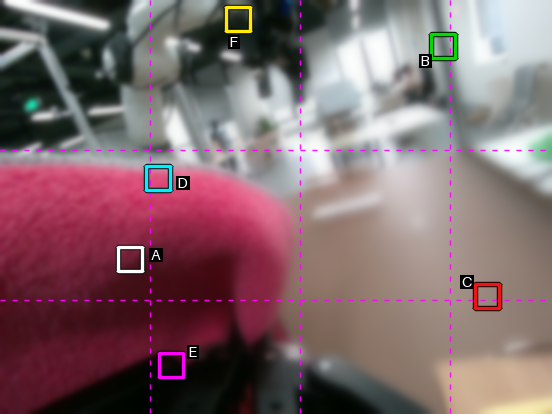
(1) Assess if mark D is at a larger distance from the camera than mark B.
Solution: No
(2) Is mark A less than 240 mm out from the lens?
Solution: Yes
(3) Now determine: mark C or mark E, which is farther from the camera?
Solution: Mark C
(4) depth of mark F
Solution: 550 mm
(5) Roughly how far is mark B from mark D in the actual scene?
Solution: 1454 mm
